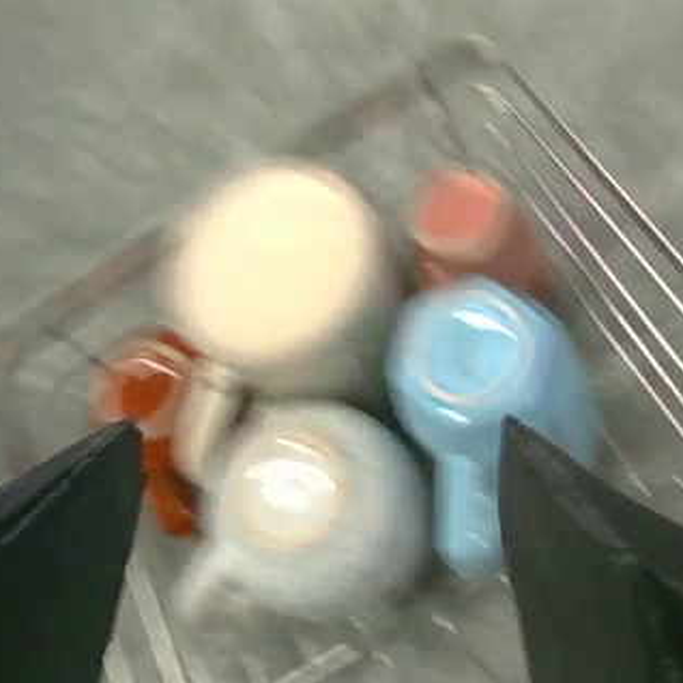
To pick up the white mug at (316, 507), how wide is it across? Round it. 10 centimetres
Measure the straight-line distance from the large cream mug at (282, 271) to the light blue mug at (480, 357). Round it. 10 centimetres
